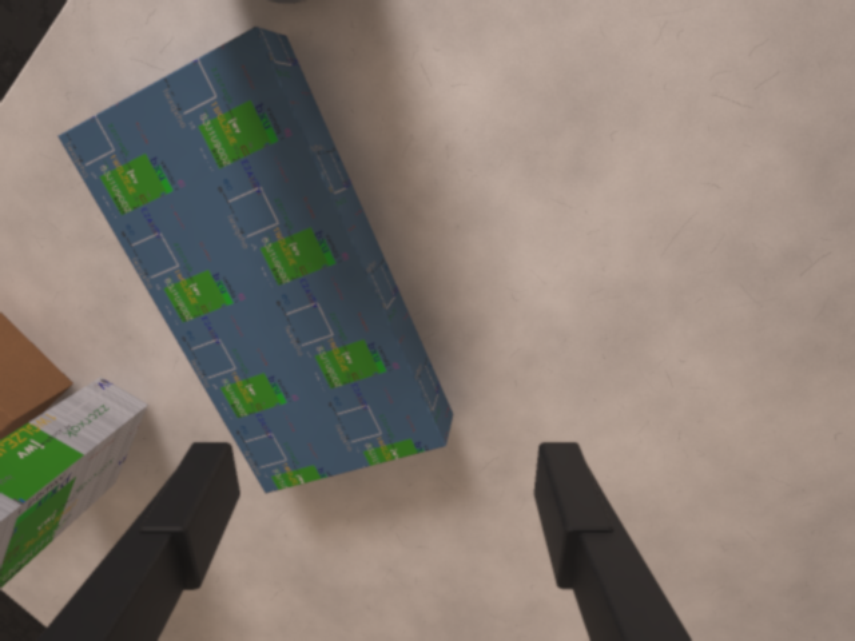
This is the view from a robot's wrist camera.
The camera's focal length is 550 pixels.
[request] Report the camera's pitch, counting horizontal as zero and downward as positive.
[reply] 67°.
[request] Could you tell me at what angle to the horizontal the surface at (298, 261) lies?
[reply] 0°.
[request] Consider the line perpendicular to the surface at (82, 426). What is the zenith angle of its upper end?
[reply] 90°.
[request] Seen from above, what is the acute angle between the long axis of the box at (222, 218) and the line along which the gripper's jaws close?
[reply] 67°.
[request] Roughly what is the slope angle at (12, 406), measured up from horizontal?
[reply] 89°.
